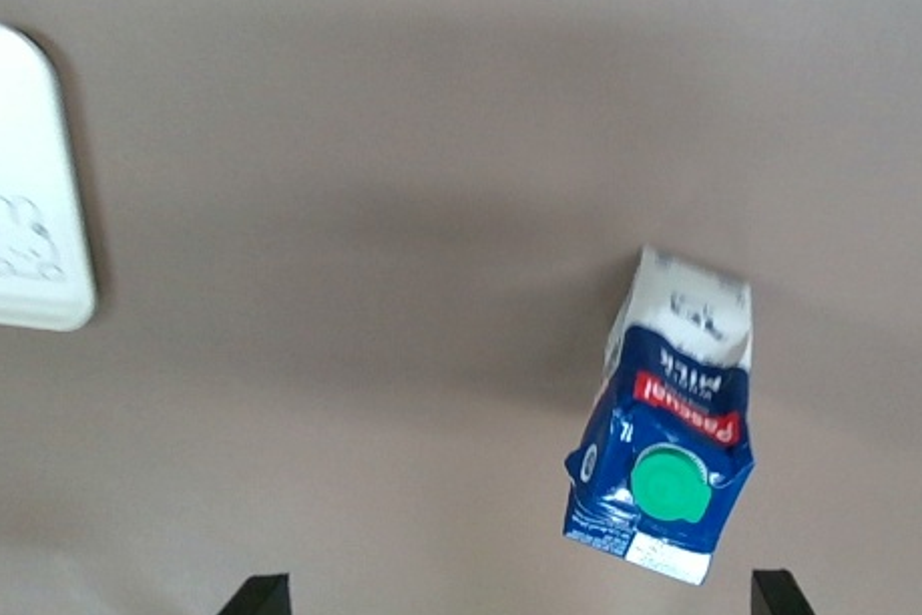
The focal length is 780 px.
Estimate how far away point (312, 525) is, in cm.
64.8
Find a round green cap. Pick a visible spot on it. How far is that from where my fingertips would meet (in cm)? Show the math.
Where the fingertips would meet: at (522, 583), depth ≈ 16.4 cm
Round green cap: at (665, 481), depth ≈ 34.2 cm
Forward = object depth - fingertip depth = 34.2 - 16.4 = 17.8 cm
Right of the fingertips ≈ 5.1 cm
Down from the fingertips ≈ 2.0 cm
Straight-line distance = √(forward² + right² + down²) = √(17.8² + 5.1² + 2.0²) = 18.6 cm
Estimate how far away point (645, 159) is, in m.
0.491
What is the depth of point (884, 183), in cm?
47.7
